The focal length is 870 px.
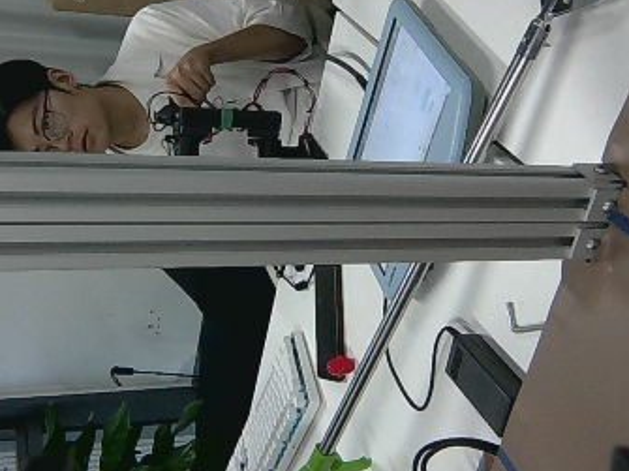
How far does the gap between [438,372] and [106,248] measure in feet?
1.893

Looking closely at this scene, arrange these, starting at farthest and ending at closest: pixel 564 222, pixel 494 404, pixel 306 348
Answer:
1. pixel 306 348
2. pixel 494 404
3. pixel 564 222

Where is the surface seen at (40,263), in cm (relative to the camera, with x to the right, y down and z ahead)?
(-15.1, 1.6, 47.9)

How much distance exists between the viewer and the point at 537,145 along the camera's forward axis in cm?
81.6

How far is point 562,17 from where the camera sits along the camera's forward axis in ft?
2.553

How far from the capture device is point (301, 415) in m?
1.306

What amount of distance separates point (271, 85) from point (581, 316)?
0.839 metres

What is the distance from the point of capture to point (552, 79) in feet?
2.601

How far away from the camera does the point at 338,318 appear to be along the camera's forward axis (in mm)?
1223

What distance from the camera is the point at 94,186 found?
0.471 metres

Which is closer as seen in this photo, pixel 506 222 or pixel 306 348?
pixel 506 222

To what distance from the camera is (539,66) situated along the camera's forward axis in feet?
2.654

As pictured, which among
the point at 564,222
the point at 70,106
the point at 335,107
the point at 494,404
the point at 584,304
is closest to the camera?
the point at 564,222

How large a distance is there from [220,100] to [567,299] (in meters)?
0.927

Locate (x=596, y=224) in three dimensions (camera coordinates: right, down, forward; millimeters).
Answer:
(192, -8, 608)

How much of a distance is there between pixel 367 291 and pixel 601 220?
56.4 centimetres

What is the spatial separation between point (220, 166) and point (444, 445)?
1.480 feet

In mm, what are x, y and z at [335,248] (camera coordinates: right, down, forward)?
(13, 8, 546)

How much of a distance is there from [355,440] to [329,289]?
20.2 centimetres

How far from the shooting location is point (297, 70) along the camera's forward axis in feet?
4.596

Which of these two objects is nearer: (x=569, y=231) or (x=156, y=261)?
(x=156, y=261)

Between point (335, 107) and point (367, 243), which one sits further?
point (335, 107)

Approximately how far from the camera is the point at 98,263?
49.2cm
